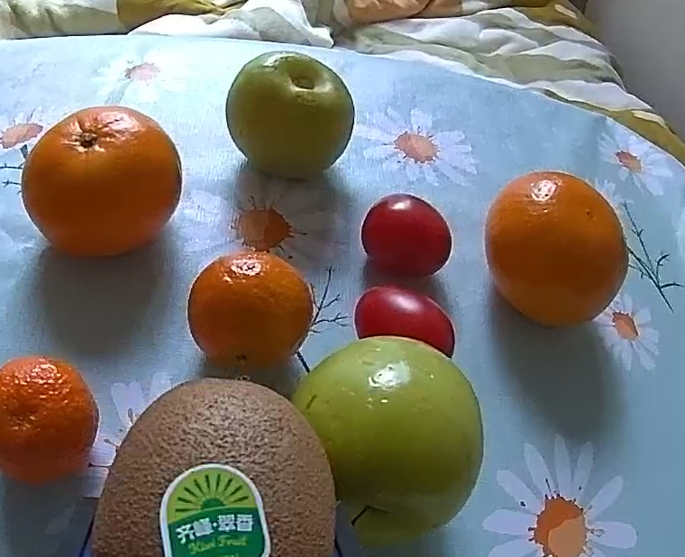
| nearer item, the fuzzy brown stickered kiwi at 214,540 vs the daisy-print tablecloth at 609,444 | The fuzzy brown stickered kiwi. |
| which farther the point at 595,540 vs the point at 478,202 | The point at 478,202. |
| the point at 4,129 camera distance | 23 cm. |
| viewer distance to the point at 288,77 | 21 cm. |
